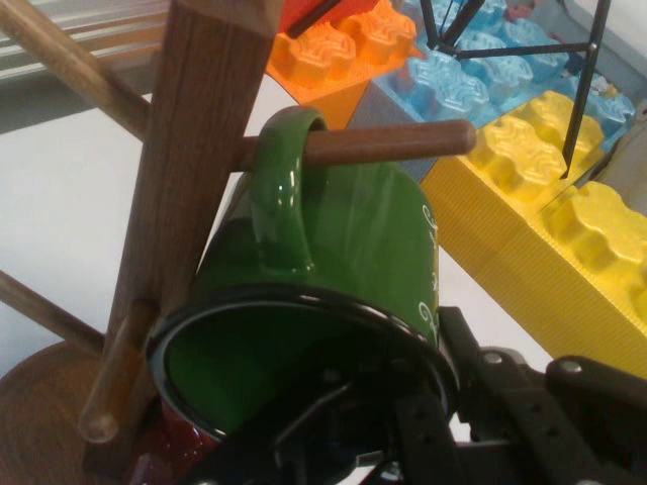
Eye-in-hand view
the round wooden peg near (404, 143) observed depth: 6.1 inches
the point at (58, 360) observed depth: 14.1 inches
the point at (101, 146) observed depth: 19.5 inches
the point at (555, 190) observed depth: 34.9 inches
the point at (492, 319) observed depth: 21.2 inches
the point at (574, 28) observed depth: 48.6 inches
